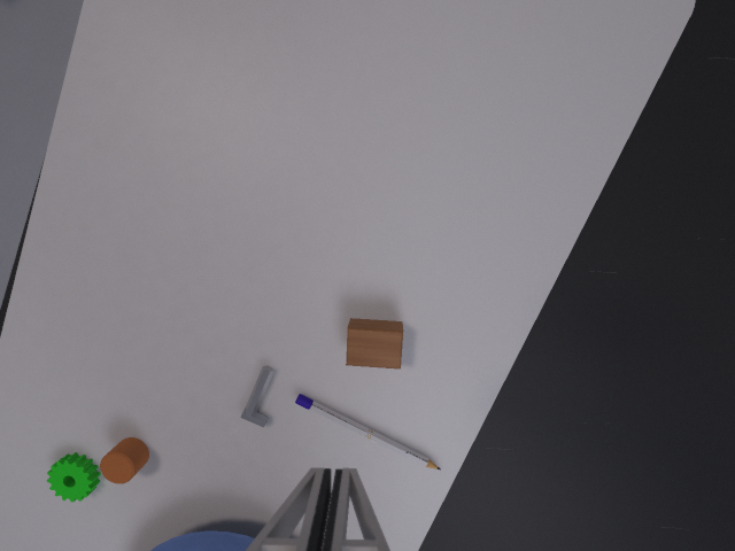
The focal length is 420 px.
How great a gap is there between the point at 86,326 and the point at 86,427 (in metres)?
0.089

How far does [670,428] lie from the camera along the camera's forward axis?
324mm

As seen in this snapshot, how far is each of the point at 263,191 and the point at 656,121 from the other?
0.280m

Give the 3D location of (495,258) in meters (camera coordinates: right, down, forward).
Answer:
(0.094, -0.012, 0.306)

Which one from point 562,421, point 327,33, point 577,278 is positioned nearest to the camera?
point 327,33

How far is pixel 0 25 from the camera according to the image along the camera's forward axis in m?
1.088

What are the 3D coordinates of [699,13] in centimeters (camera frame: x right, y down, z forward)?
(21.9, -17.3, 27.3)

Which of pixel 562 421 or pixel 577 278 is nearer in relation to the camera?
pixel 577 278

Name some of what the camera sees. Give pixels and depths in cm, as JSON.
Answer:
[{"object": "gear", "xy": [74, 476], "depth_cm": 34.4}, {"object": "block", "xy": [374, 343], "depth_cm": 29.6}, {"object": "cylinder", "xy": [124, 460], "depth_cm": 32.5}, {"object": "hex key", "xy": [257, 398], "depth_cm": 32.6}]

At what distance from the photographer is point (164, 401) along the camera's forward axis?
1.116ft

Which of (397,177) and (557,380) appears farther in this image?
(557,380)

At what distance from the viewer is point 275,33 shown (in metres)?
0.286

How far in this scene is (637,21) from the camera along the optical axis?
0.897 ft

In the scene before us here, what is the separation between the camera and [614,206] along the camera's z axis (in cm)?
29.7

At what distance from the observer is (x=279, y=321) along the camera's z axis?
32.3 centimetres

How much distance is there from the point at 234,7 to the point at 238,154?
0.097m

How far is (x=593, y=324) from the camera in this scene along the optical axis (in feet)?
1.027

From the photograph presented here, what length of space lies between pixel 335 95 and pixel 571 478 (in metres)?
0.348
